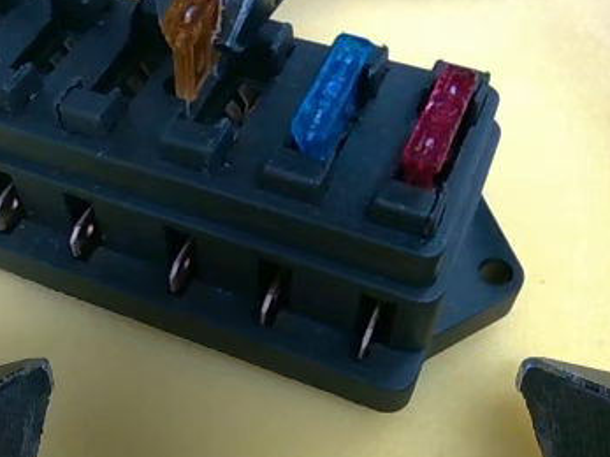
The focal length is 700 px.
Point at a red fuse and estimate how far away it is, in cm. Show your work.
Pixel: (426, 152)
Endpoints: (412, 183), (466, 69)
Size in the image = sqrt((466 - 412)^2 + (183 - 69)^2) = 126 px
Real size ≈ 1.8 cm
Depth = focal length * real size / size in the image = 700 * 1.8 / 126 = 10.0 cm
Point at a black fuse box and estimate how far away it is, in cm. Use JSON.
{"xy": [64, 166], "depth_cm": 11.1}
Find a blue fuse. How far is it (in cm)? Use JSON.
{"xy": [324, 113], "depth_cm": 9.7}
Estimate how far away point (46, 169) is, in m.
0.113
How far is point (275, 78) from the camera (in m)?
0.109
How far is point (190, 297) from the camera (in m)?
0.116
